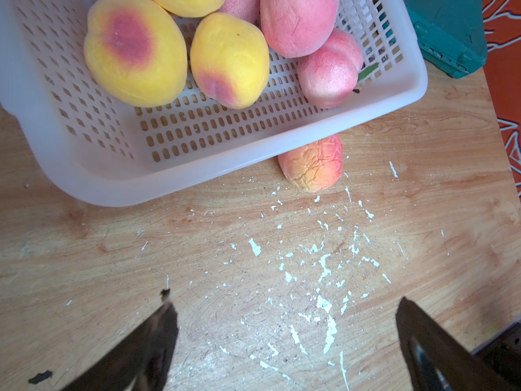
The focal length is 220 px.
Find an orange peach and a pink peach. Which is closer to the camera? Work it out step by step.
Orange peach: pixel (311, 166), depth ≈ 22.7 cm
Pink peach: pixel (296, 22), depth ≈ 20.0 cm
Depths: 20.0 < 22.7
Closer to the camera: pink peach
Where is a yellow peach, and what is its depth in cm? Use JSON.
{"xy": [135, 48], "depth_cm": 16.4}
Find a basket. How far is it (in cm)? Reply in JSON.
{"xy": [120, 154], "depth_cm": 17.4}
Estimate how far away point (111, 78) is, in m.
0.17
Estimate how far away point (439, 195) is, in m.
0.39
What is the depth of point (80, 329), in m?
0.18
